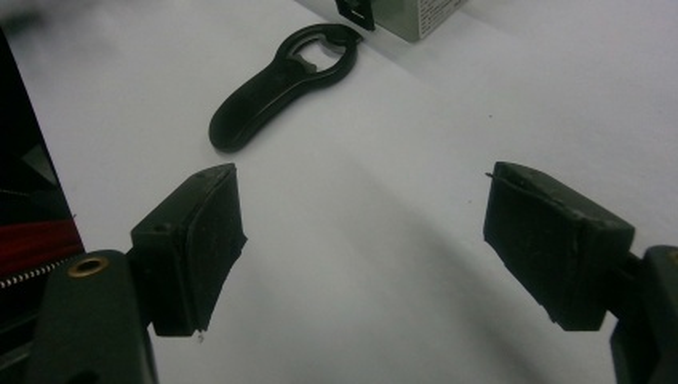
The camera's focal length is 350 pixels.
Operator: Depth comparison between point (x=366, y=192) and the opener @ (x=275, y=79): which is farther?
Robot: The opener @ (x=275, y=79)
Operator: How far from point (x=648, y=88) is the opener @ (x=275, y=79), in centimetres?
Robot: 16.7 cm
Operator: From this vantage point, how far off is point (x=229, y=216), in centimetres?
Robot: 9.0 cm
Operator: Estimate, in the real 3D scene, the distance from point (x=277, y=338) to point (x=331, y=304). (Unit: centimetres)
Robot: 2.5 cm
